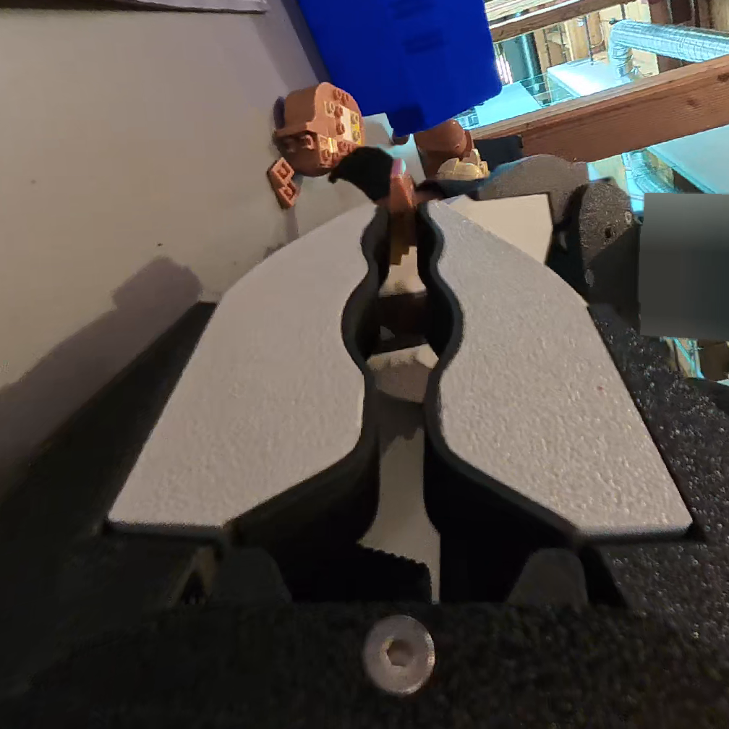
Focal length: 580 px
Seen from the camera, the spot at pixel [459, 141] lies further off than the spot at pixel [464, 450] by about 342 mm.
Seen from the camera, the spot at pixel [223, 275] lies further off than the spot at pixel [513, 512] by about 107 mm.
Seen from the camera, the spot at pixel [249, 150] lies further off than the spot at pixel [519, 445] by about 134 mm.
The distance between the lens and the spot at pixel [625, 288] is 223 mm.
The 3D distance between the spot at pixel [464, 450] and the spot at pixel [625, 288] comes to 180 mm.
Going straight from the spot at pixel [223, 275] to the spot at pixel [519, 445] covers 124 mm.
